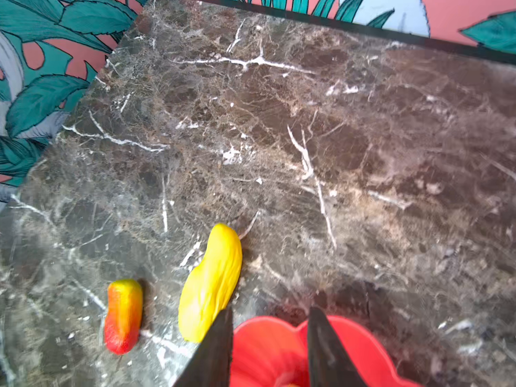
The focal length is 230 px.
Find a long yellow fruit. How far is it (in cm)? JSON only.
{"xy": [211, 281], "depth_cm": 26.7}
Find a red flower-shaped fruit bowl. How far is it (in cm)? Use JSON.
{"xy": [269, 360], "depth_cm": 24.8}
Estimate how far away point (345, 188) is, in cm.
29.1
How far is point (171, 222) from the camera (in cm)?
34.7
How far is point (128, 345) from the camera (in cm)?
28.9
